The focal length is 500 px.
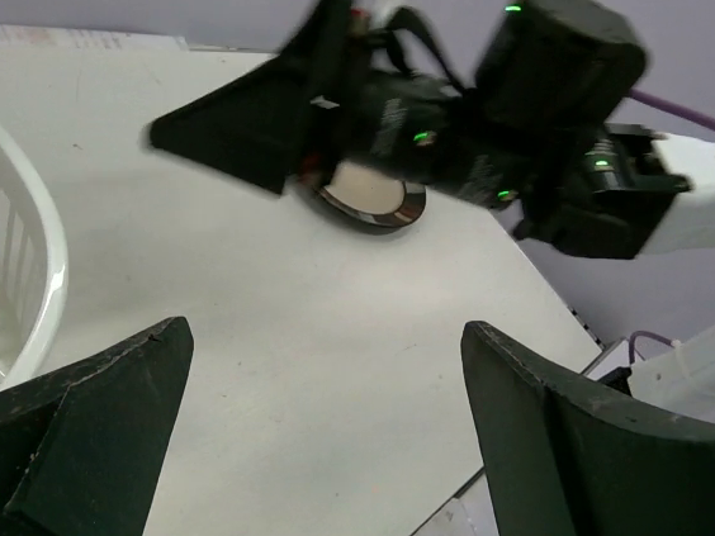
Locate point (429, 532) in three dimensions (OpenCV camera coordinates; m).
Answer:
(0.070, 0.258, 0.480)

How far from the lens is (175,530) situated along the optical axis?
380 millimetres

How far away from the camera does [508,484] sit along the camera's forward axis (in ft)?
0.354

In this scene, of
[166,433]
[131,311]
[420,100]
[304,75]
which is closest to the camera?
[166,433]

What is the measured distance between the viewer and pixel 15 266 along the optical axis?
410 millimetres

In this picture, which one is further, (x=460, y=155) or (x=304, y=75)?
(x=460, y=155)

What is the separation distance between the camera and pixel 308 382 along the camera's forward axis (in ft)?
1.685

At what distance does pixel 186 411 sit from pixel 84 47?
1.667 ft

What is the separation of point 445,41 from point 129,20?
0.537 metres

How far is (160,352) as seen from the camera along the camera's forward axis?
12.6 centimetres

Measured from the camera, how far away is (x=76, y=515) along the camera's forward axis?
0.087 meters

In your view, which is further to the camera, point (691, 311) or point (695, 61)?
point (691, 311)

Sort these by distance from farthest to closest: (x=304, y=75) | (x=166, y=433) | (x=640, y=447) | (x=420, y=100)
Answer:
(x=420, y=100), (x=304, y=75), (x=166, y=433), (x=640, y=447)

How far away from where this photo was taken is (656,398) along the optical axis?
49.9 cm

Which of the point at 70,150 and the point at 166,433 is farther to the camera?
the point at 70,150

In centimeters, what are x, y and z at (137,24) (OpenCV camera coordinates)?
(-31.9, -35.3, 71.0)

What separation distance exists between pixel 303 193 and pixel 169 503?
1.357 feet

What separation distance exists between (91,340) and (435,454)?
364 mm

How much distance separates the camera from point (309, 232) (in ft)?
2.092

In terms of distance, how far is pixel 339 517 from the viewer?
17.62 inches

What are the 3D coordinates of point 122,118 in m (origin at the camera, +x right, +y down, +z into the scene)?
(-0.287, -0.183, 0.598)

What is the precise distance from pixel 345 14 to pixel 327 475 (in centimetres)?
39.3

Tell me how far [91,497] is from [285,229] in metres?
0.537
